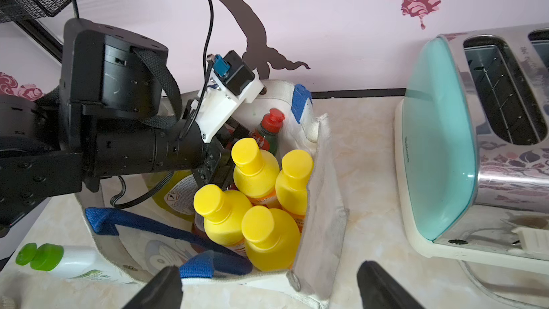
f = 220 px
the green cap located at (43, 258) left or right of hand: left
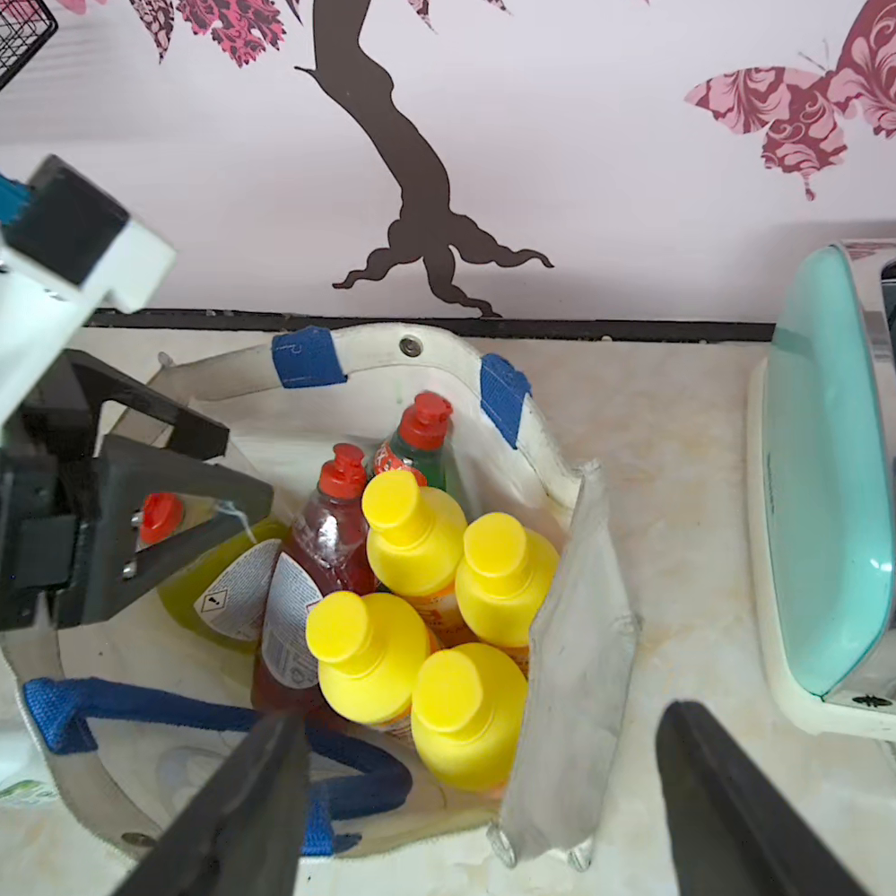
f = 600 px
the red bottle located at (321, 565) left or right of hand: left
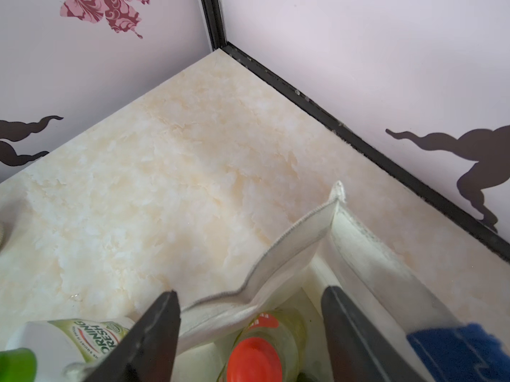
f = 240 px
the green cap left or right of hand: left
